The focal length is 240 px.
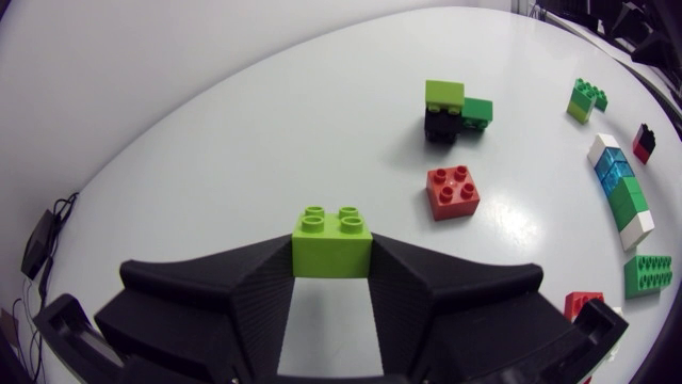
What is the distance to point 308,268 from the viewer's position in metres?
0.10

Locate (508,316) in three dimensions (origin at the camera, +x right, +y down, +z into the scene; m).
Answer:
(0.039, 0.031, 0.035)

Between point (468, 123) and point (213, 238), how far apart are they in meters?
0.25

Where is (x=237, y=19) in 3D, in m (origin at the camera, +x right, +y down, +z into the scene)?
(-0.200, -0.333, 0.420)

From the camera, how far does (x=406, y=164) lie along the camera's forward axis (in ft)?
0.65

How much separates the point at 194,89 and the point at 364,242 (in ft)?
1.75

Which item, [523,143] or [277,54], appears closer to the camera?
[523,143]

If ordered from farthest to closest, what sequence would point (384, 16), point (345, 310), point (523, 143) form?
point (384, 16), point (523, 143), point (345, 310)

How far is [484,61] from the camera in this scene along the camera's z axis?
298mm

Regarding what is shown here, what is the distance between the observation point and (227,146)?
28.0 centimetres

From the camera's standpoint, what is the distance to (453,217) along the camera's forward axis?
0.15 metres

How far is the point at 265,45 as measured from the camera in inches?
19.45

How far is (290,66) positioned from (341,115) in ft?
0.70

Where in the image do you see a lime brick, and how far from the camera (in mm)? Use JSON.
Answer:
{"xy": [333, 239], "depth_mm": 93}

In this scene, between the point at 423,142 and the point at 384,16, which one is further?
the point at 384,16

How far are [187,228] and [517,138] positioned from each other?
33.8 centimetres

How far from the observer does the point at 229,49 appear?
454 millimetres

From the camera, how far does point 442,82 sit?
0.16 m

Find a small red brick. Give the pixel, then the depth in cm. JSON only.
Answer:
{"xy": [453, 191], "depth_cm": 14.3}
